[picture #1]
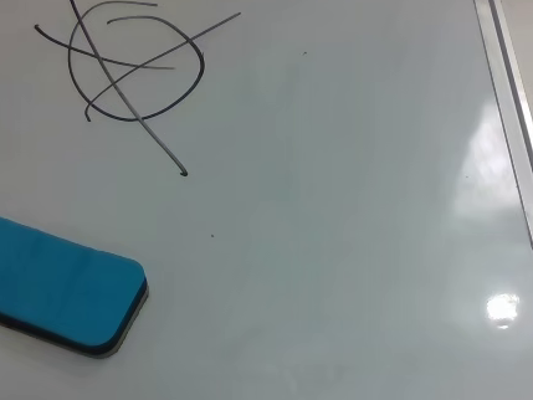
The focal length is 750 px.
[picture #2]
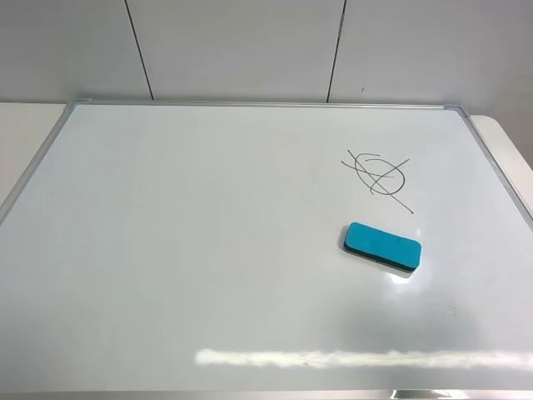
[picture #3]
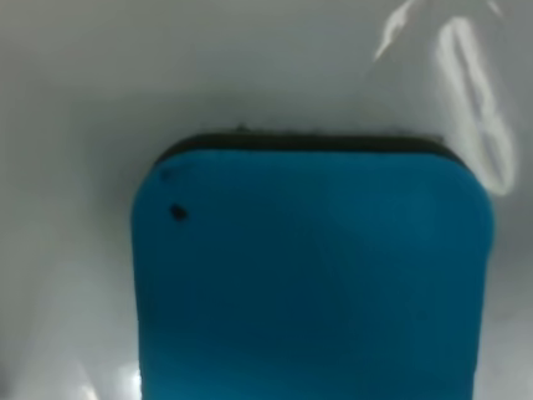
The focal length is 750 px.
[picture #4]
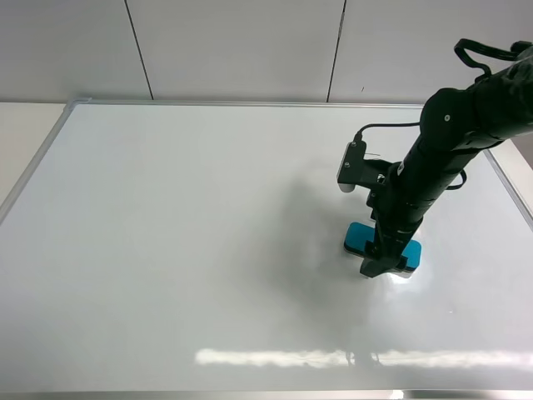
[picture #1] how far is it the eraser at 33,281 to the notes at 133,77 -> About 16.4 cm
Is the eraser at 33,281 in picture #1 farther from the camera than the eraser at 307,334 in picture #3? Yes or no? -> Yes
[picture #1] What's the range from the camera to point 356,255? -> About 42.1 cm
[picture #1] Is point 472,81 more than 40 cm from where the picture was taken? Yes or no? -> Yes
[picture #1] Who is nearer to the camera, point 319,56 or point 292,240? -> Point 292,240
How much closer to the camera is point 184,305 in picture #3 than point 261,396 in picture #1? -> 26.7 cm
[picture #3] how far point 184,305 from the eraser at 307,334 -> About 1.8 cm
